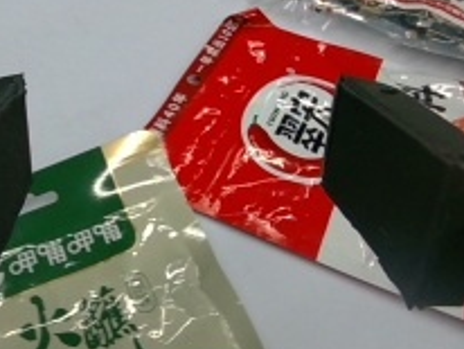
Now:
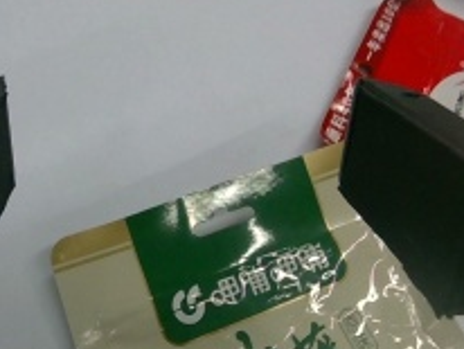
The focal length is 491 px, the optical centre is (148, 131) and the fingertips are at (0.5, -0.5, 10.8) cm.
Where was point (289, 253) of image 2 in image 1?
[87, 230]
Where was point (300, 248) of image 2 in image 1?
[97, 225]
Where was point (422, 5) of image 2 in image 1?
[257, 25]
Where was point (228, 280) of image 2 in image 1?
[27, 253]
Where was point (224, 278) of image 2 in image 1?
[24, 251]
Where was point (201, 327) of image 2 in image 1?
out of view
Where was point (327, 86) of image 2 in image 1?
[161, 96]
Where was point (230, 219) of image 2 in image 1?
[36, 202]
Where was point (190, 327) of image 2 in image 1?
out of view
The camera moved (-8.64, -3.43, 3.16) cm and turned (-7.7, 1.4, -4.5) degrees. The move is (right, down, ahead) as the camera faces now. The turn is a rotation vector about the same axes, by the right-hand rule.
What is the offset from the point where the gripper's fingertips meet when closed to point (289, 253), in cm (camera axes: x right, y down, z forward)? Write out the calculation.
Same point in image 1: (87, 230)
Lens distortion: small
Without the rotation = (87, 230) rotated by (7.7, -1.4, 4.5) degrees = (71, 158)
Shift in x = 71 - 289 = -218 px
Pixels from centre = 71 - 148 = -77 px
Depth = (focal length * move right - pixels from centre * move ahead) / shift = (491 * (-8.64) - (-77) * 3.16) / (-218) = (-4242.24 - (-243.32)) / (-218) = -3998.92 / (-218) = 18.3 cm
Right of the camera = (x - centre x) * depth / focal length = (289 - 148) * 18.3 / 491 = 5.3 cm
Down from the camera = (y - centre y) * depth / focal length = (253 - 131) * 18.3 / 491 = 4.5 cm
From the fingertips = (right, down, depth) - fingertips = (5.3, 4.5, 18.3) - (0.5, -0.5, 10.8) = (4.8, 5.0, 7.5) cm
Between the fingers? no
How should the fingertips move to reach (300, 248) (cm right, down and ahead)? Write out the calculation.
Same point in image 1: (97, 225)
Lens distortion: small
Without the rotation = (97, 225) rotated by (7.7, -1.4, 4.5) degrees = (81, 153)
Shift in x = 81 - 300 = -219 px
Pixels from centre = 81 - 148 = -67 px
Depth = (focal length * move right - pixels from centre * move ahead) / shift = (491 * (-8.64) - (-67) * 3.16) / (-219) = (-4242.24 - (-211.72)) / (-219) = -4030.52 / (-219) = 18.4 cm
Right of the camera = (x - centre x) * depth / focal length = (300 - 148) * 18.4 / 491 = 5.7 cm
Down from the camera = (y - centre y) * depth / focal length = (248 - 131) * 18.4 / 491 = 4.4 cm
From the fingertips = (right, down, depth) - fingertips = (5.7, 4.4, 18.4) - (0.5, -0.5, 10.8) = (5.2, 4.9, 7.6) cm
Between the fingers? no
